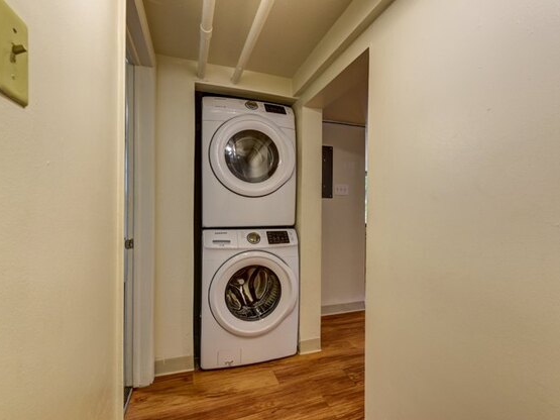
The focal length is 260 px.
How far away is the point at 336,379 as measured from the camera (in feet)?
5.58

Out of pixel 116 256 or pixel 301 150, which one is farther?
pixel 301 150

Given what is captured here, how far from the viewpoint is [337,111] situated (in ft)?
8.15

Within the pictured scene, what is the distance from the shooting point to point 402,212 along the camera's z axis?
3.36 ft

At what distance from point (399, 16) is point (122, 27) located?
3.40 ft

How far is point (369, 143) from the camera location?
123 centimetres

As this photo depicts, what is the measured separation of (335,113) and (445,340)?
85.8 inches

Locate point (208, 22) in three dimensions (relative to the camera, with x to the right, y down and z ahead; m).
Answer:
(-0.32, -0.85, 1.21)

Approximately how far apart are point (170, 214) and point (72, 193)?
123cm

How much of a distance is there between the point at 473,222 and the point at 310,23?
1.31 metres

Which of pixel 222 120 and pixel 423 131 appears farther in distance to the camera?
pixel 222 120

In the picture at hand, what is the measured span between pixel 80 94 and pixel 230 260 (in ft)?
4.36

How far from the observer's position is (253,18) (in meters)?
1.41

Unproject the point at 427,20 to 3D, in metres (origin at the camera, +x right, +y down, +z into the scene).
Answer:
(0.52, -0.67, 0.91)

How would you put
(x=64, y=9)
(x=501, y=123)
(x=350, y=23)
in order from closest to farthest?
(x=64, y=9), (x=501, y=123), (x=350, y=23)

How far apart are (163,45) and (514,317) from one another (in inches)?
81.9

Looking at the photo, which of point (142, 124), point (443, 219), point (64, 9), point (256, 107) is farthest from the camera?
point (256, 107)

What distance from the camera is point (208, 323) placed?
5.81 ft

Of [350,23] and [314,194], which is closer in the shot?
[350,23]

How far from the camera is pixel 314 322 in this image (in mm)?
2049

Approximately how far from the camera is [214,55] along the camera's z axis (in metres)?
1.74

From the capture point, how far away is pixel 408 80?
3.27 ft

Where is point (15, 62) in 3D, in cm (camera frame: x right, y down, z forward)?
(-37, -20, 38)
